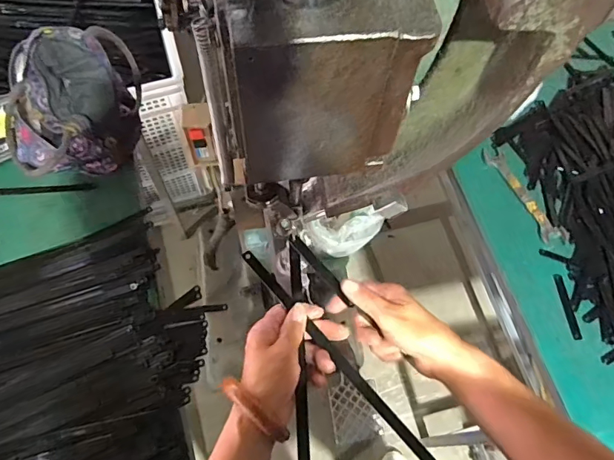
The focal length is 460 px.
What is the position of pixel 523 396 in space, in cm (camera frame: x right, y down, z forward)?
(19.0, 14.6, 40.6)

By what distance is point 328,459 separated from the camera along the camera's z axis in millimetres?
1400

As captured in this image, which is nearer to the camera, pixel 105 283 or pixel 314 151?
pixel 314 151

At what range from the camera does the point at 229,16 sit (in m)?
0.219

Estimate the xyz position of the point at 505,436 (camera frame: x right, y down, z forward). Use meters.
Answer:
(0.175, 0.183, 0.410)

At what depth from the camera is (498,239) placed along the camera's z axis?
766mm

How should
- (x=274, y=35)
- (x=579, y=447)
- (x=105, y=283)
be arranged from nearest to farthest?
(x=274, y=35) < (x=579, y=447) < (x=105, y=283)

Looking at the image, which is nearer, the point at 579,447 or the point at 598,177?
the point at 579,447

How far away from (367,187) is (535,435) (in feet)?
0.847

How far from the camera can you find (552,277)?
73.7 centimetres

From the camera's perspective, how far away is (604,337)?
27.42 inches

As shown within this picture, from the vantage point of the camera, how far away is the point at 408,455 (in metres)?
1.377

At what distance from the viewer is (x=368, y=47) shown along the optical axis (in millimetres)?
223

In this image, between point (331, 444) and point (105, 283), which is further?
point (331, 444)

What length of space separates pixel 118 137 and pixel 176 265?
0.855m

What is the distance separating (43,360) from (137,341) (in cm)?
14.1

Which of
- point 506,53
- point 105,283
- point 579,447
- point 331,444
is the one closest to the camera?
point 506,53

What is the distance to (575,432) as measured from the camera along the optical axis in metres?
0.391

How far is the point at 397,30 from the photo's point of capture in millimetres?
219

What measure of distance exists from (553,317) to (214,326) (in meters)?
1.006

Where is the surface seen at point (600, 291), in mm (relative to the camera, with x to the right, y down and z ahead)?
(456, 95, 721)

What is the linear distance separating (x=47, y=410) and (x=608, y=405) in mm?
803

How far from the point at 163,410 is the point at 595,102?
94.7cm
